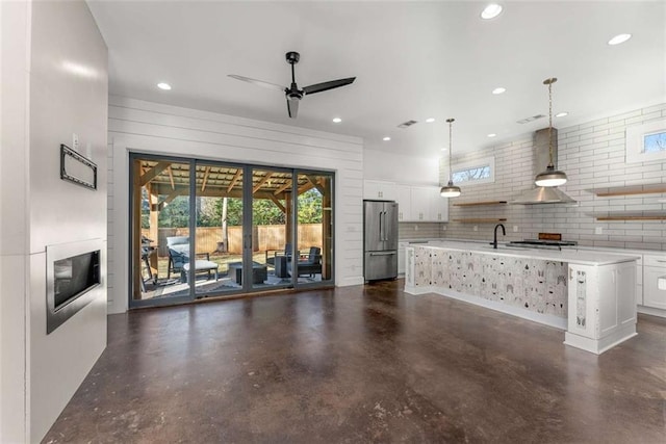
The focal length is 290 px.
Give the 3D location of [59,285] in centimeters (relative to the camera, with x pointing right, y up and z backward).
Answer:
(-202, -47, -216)

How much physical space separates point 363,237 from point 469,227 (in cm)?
294

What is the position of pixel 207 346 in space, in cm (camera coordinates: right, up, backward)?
(-139, -138, -324)

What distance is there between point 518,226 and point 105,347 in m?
7.34

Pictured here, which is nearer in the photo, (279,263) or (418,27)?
(418,27)

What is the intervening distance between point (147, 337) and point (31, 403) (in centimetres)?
182

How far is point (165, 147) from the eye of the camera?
4.66 metres

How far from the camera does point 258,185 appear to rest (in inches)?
224

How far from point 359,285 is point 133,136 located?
488 cm

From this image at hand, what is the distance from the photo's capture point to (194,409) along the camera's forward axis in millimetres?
2180

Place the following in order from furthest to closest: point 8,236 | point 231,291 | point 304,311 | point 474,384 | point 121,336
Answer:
1. point 231,291
2. point 304,311
3. point 121,336
4. point 474,384
5. point 8,236

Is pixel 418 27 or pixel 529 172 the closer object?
pixel 418 27

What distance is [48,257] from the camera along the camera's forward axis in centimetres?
194

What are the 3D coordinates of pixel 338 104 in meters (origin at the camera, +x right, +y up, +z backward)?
(0.09, 1.86, -4.63)

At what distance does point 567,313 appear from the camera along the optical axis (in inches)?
140

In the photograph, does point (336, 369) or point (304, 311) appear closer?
point (336, 369)

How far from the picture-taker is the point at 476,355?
9.93 ft

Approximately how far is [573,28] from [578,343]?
10.6 ft

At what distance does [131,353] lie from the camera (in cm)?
308

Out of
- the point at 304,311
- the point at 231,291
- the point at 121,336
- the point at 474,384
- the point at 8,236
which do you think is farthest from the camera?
the point at 231,291

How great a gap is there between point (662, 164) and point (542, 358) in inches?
155

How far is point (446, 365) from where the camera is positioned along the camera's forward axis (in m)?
2.80

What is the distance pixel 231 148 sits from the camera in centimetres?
515
